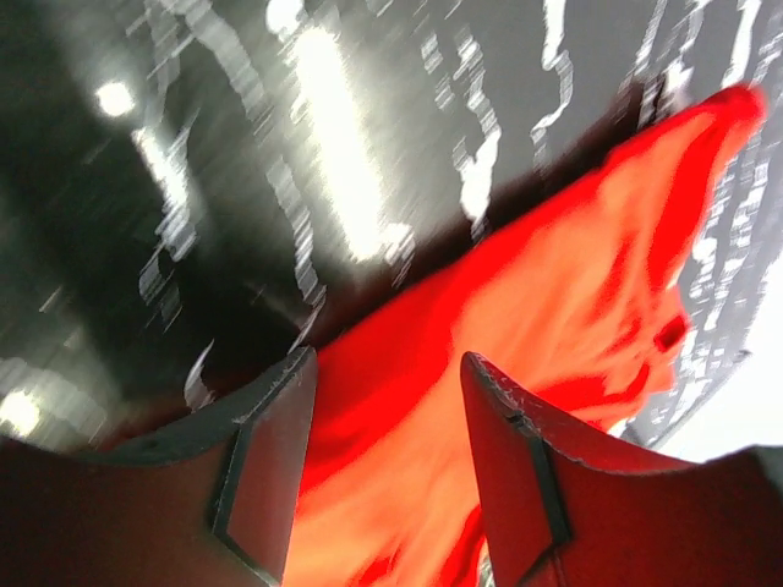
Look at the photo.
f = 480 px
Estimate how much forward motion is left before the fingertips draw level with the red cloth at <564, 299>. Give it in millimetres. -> That'd be 48mm.
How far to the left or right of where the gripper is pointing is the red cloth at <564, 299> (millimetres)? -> Looks like 74mm right.
